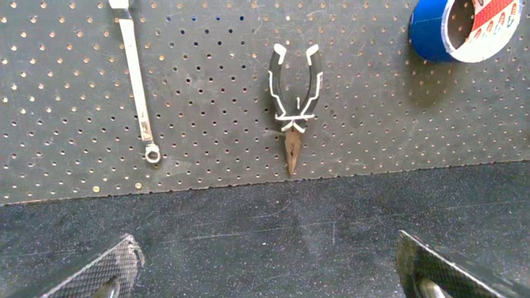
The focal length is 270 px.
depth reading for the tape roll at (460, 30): 33.2 centimetres
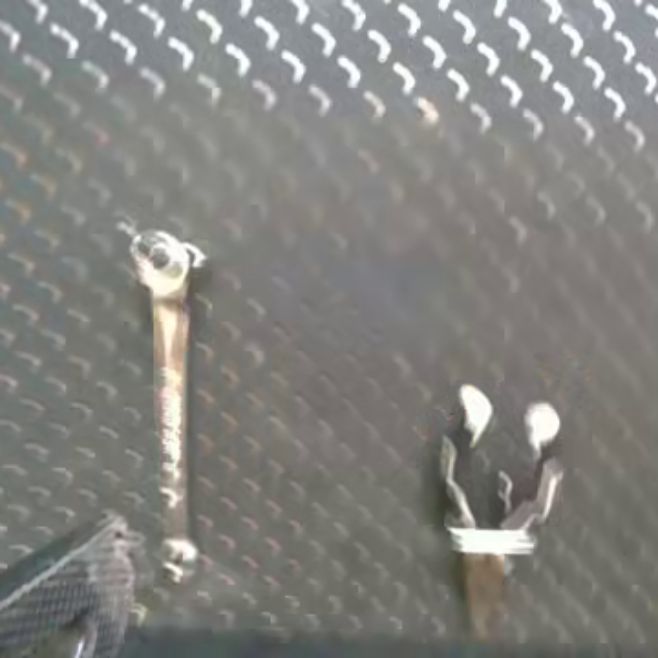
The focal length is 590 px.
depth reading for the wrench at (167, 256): 29.7 centimetres
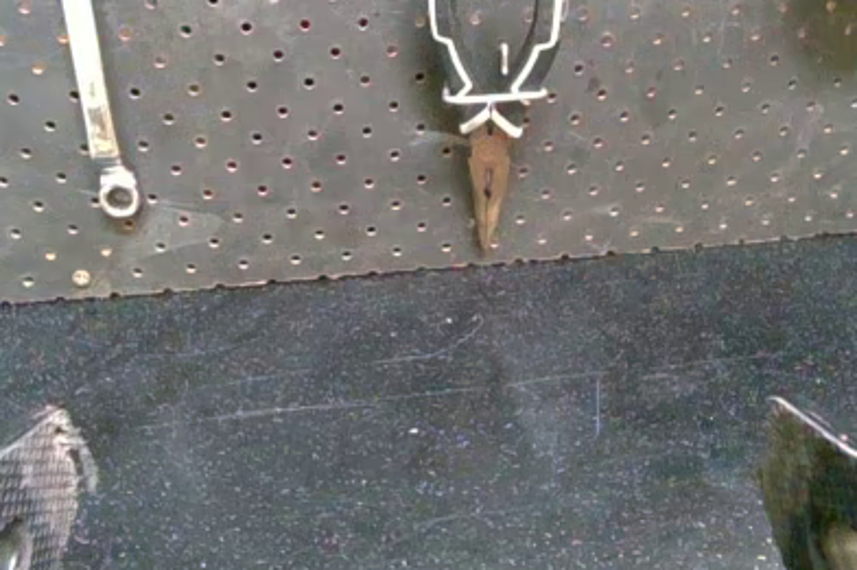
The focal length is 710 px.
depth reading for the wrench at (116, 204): 34.2 centimetres
